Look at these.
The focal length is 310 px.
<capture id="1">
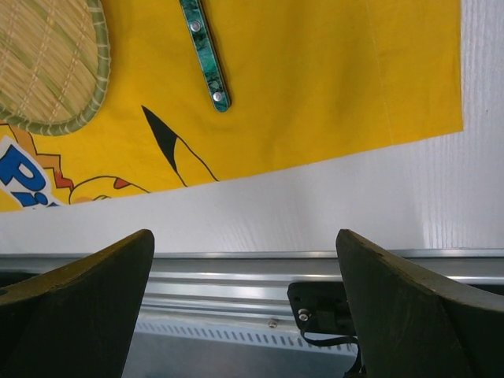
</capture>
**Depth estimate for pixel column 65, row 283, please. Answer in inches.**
3.2 in

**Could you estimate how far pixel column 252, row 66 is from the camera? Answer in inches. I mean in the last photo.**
8.0 in

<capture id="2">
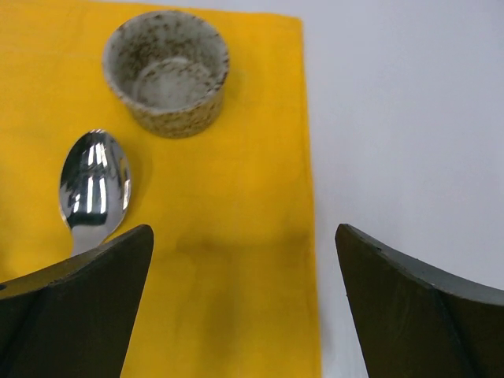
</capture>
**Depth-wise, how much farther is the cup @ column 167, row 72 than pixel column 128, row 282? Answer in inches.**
3.7 in

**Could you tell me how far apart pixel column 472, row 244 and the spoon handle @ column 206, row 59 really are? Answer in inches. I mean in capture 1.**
9.5 in

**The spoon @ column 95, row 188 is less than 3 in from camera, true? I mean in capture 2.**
no

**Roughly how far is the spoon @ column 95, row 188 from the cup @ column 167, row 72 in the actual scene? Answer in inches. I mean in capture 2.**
3.7 in

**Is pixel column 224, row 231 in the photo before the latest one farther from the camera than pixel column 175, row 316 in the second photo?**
yes

